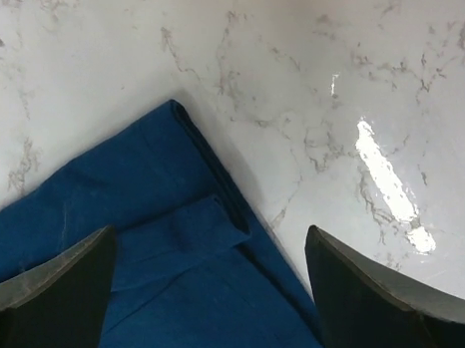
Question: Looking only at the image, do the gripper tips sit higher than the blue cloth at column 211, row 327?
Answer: yes

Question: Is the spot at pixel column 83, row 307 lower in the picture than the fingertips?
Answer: yes

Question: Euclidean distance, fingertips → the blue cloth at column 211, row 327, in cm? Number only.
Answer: 9.5

